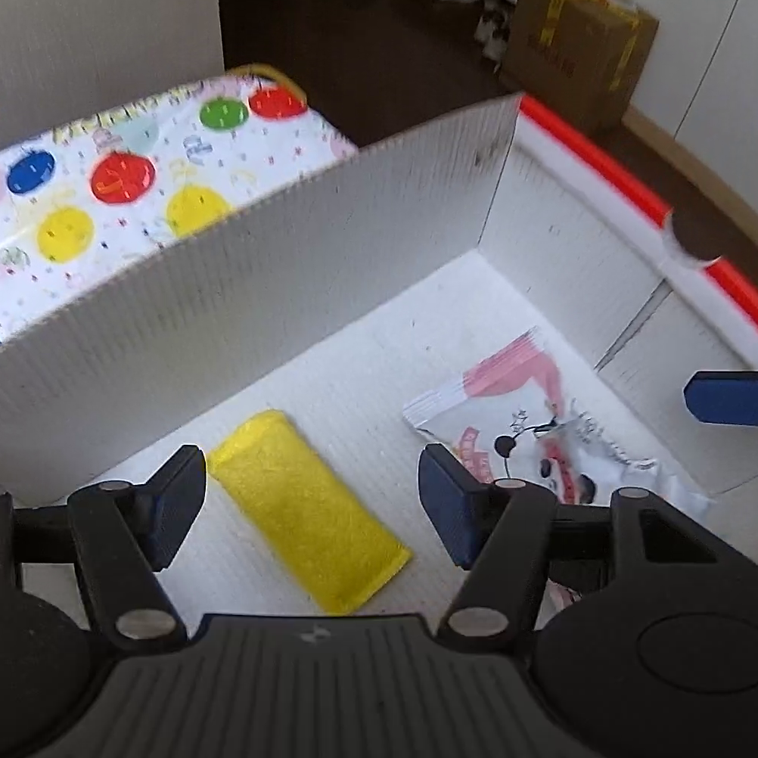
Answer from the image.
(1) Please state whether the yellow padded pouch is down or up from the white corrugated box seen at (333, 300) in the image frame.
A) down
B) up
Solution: A
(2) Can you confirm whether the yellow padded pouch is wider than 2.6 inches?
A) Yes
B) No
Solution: B
